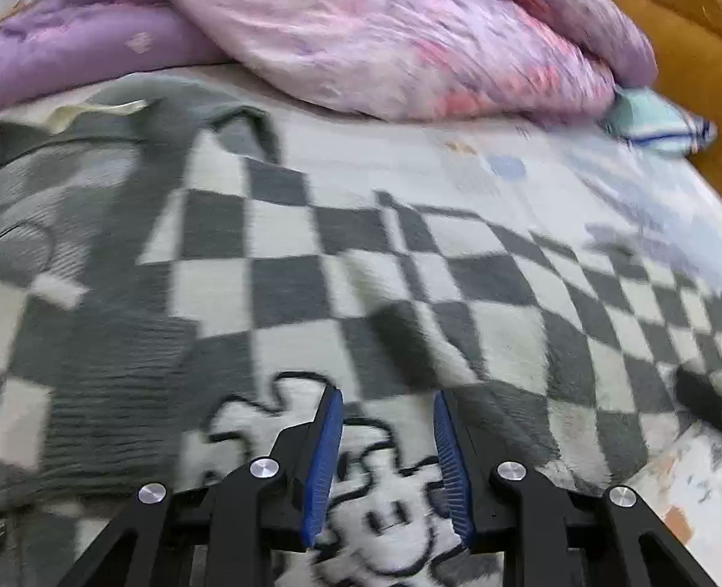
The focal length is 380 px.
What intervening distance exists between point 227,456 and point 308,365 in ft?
0.186

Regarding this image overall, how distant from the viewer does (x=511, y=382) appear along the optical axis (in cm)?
16.5

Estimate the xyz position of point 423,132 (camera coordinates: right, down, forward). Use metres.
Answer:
(0.069, -0.186, 0.398)

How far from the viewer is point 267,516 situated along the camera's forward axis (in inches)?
2.54

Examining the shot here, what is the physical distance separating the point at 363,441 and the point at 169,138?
0.217m

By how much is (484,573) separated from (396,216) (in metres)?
0.213

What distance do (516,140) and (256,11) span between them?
39.4cm

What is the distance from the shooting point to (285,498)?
70 mm

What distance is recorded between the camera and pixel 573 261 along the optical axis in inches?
10.09

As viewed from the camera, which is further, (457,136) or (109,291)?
(457,136)

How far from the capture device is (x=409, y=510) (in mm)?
136

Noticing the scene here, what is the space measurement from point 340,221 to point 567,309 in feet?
0.500

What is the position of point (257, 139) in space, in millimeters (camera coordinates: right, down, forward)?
(-89, -130, 290)

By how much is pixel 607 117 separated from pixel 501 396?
0.797m

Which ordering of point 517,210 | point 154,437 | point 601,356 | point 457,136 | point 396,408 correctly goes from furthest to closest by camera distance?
point 457,136 > point 517,210 > point 601,356 > point 396,408 > point 154,437

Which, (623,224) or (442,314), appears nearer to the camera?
(442,314)

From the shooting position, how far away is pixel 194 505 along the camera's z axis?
0.068 metres

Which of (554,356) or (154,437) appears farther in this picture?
(554,356)

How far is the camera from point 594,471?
148 millimetres

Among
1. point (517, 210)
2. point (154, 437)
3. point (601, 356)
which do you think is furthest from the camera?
point (517, 210)

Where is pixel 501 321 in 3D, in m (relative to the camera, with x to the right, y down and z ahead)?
(0.074, 0.015, 0.186)

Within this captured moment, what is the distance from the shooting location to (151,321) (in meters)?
0.164

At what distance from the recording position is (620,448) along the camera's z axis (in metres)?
0.159
